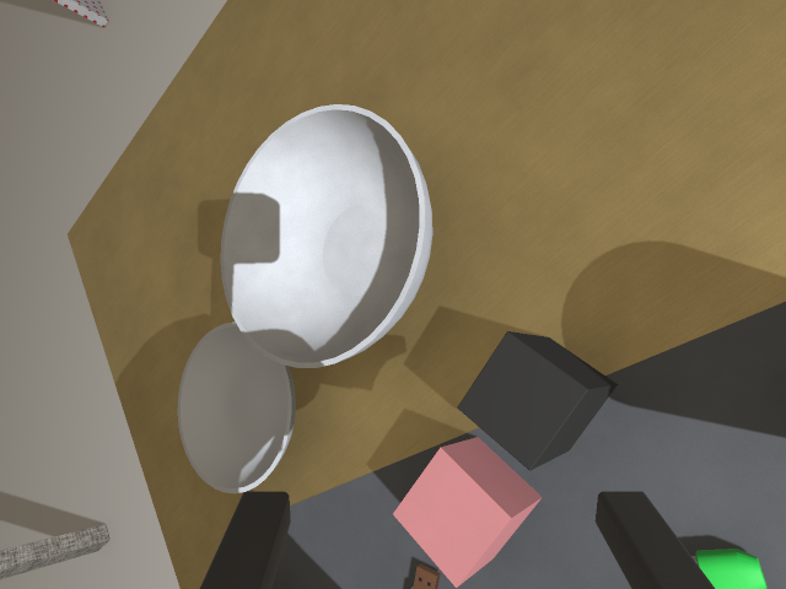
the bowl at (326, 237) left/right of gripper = Left.
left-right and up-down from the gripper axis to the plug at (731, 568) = Right by 117 mm; down by 77 mm.
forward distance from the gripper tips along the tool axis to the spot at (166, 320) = 311 mm.
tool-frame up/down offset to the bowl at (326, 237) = Up by 24 mm.
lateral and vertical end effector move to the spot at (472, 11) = Right by 34 mm; up by 155 mm.
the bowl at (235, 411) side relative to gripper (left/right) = Left.
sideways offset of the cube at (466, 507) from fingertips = Right by 20 mm.
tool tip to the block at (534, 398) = 98 mm.
